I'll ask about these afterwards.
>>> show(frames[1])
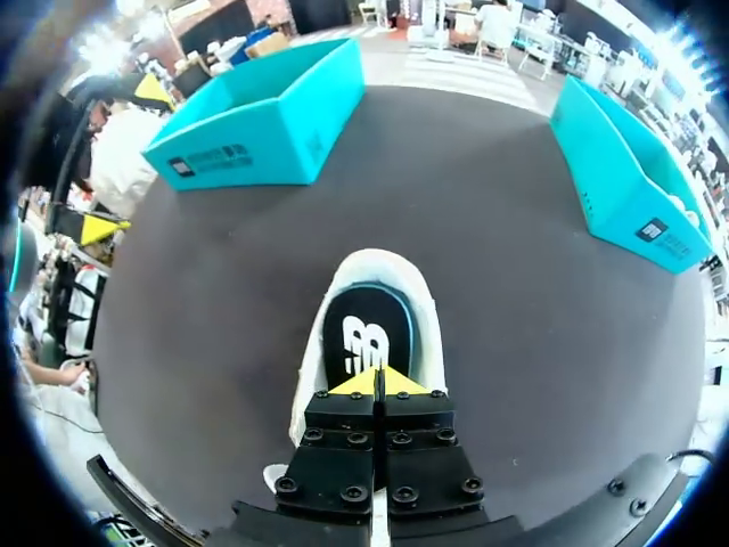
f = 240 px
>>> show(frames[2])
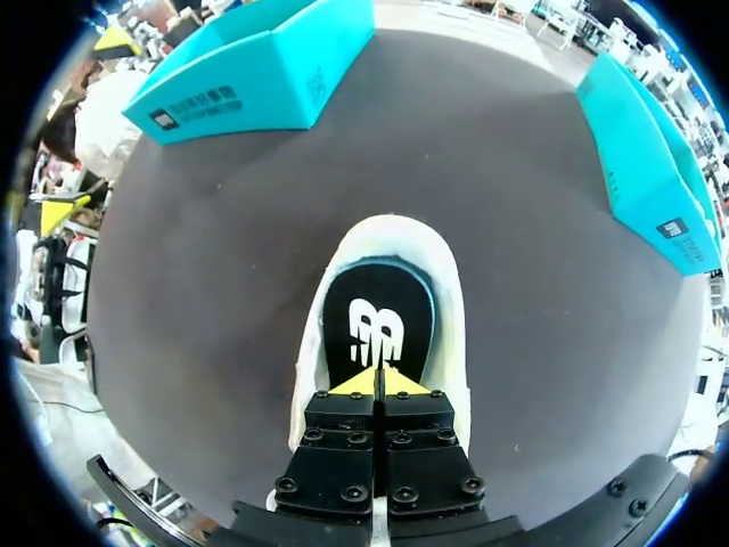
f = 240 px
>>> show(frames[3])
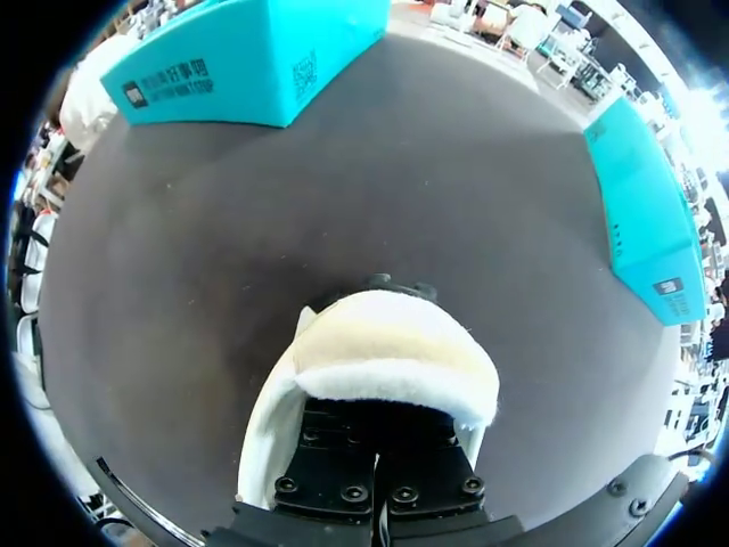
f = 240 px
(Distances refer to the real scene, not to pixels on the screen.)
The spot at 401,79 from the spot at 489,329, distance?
~0.292 m.
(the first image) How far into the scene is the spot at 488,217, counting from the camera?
~0.267 m.
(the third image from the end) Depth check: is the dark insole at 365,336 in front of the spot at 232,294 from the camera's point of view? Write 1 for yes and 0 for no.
1
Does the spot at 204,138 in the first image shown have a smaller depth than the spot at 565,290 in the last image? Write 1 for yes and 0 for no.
0
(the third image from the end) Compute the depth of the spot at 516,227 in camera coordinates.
~0.260 m.
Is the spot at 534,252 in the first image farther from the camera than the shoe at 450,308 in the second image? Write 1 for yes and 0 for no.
1
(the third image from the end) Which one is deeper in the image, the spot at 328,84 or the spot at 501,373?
The spot at 328,84.
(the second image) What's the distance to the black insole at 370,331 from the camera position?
~0.120 m.
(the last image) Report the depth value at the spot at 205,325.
~0.139 m.
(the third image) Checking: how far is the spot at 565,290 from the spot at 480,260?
~0.107 m.
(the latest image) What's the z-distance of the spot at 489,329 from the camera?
~0.165 m.
